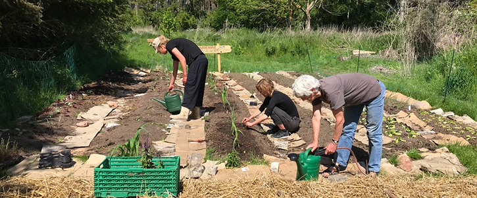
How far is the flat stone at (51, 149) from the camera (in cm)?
464.5
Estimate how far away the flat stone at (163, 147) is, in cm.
473.0
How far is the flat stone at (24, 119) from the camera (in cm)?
597.9
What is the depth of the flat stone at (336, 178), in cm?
376.8
